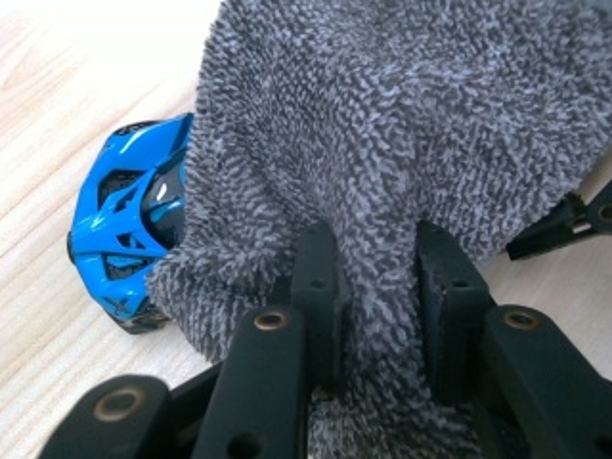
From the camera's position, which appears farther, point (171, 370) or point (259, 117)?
point (171, 370)

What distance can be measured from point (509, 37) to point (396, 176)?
0.043m

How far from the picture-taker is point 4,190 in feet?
0.570

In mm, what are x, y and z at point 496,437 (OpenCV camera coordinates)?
(29, 32, 61)

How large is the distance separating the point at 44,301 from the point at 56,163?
0.056m

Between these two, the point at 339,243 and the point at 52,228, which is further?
the point at 52,228

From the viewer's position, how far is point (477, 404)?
0.070 m

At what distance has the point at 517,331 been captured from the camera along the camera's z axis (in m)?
0.062

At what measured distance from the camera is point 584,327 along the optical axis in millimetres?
133

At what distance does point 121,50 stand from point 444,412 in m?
0.190

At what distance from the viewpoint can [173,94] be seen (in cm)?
17.7

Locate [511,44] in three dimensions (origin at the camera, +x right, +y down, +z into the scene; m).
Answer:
(0.047, -0.042, 0.091)

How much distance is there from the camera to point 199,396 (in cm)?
6.7

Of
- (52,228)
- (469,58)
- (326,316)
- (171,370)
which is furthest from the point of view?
(52,228)

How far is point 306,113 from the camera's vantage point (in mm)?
95

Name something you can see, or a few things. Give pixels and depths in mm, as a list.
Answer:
- fluffy grey cloth (406, 123): 85 mm
- blue toy car (123, 230): 140 mm

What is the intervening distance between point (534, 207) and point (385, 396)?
0.169 ft

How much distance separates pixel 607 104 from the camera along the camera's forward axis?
8.7 centimetres
